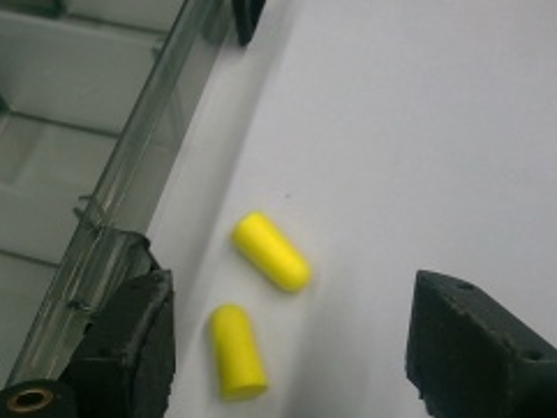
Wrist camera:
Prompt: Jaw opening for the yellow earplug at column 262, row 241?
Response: 10 millimetres.

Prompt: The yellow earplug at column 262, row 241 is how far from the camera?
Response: 141 millimetres.

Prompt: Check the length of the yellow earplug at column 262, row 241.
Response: 25 millimetres.

